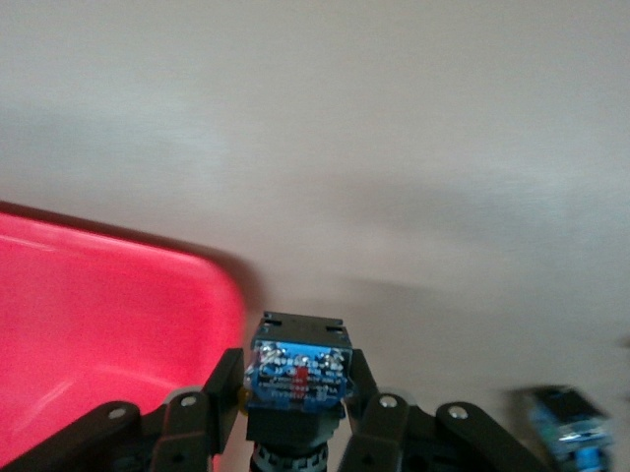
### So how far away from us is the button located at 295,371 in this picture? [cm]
The button located at 295,371 sits about 12.8 cm away.

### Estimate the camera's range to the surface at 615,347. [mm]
248 mm from the camera.

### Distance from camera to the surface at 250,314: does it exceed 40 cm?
no

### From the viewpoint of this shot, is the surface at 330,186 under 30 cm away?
yes

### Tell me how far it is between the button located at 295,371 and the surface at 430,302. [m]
Close to 0.141 m.

